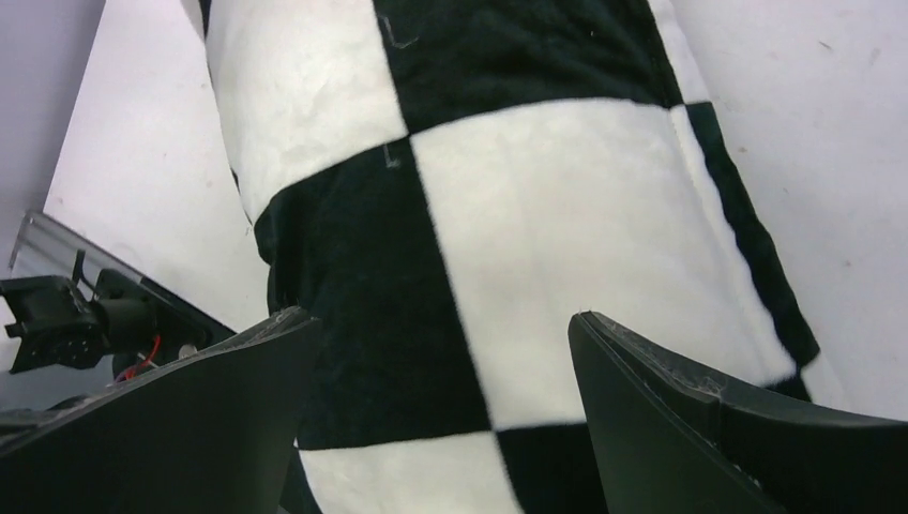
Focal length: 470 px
left or right for the checkered fabric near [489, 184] Right
What is the distance between the camera and the checkered fabric (cm)? Round it. About 24 centimeters
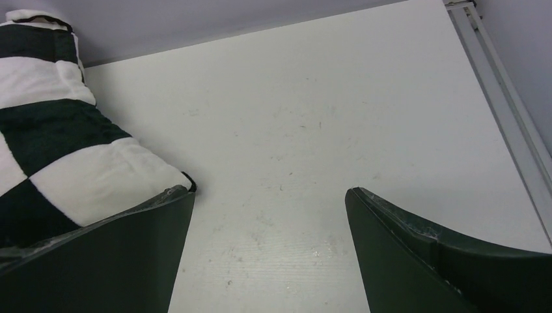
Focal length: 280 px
left or right for the pillow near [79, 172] Left
What is the distance between the camera and the pillow (cm)? Round it. About 39 centimeters
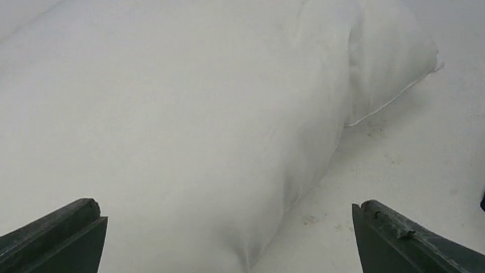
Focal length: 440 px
left or right for the white pillow fabric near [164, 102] Left
What is the distance between the camera and the white pillow fabric (cm)? Round it. About 30 centimeters
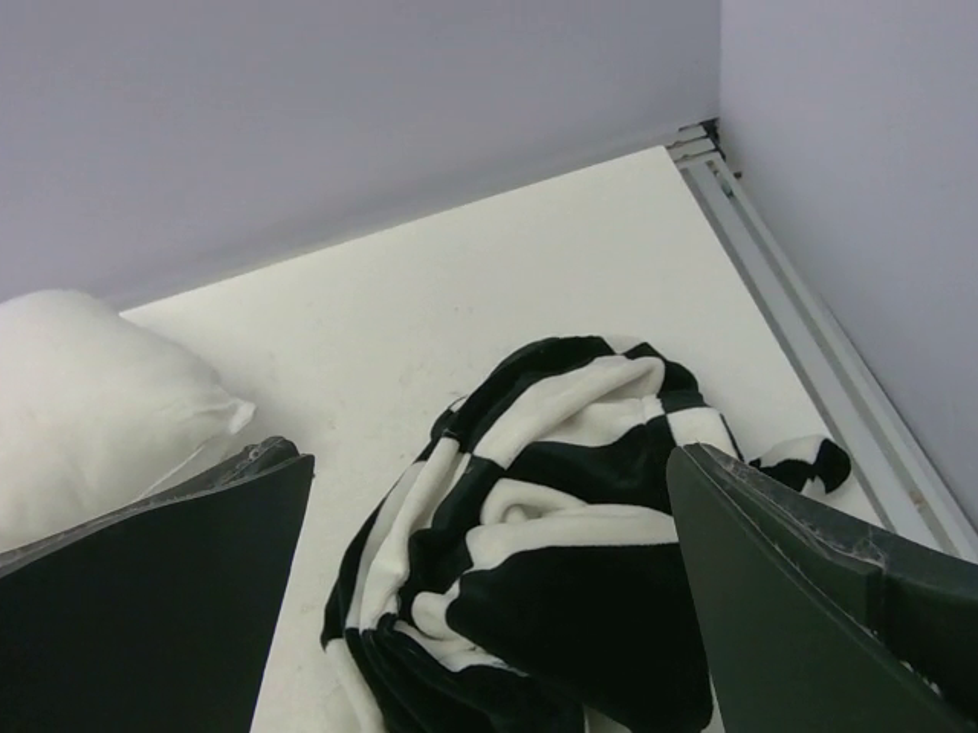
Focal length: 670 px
What is the distance between the camera and the checkered fabric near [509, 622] (cm)? Round it. About 37 centimeters
